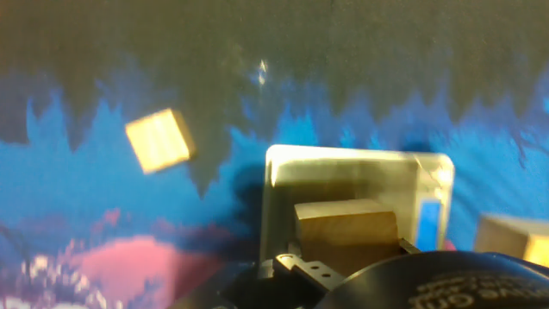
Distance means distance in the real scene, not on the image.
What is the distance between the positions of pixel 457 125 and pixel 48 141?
0.278 m

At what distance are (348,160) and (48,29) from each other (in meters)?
0.213

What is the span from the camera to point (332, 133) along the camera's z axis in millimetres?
269

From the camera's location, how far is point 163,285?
10.95 inches

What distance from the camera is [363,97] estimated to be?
0.267 m

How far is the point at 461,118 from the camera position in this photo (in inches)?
10.67

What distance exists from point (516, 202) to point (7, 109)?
35.8cm

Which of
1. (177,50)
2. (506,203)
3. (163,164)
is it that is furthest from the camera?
(506,203)

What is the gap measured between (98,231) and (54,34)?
0.436 ft

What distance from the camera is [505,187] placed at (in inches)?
10.98

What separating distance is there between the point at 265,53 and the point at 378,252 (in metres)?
0.153

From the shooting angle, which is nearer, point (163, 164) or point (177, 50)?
point (163, 164)

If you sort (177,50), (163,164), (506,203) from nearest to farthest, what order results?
(163,164) → (177,50) → (506,203)

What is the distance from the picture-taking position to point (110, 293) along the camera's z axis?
0.277 metres

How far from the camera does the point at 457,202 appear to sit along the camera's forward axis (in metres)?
0.279

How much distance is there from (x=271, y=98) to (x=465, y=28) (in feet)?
0.458

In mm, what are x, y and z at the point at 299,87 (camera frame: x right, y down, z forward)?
(17, -45, 265)

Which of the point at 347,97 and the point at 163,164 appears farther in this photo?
the point at 347,97

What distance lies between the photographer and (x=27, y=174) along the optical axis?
0.871 ft

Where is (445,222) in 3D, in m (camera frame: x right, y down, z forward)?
(0.119, 0.047, 0.270)

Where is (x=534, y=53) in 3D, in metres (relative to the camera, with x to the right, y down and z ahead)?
(0.180, -0.070, 0.267)

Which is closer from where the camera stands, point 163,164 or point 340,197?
point 163,164

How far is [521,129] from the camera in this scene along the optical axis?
0.274 m
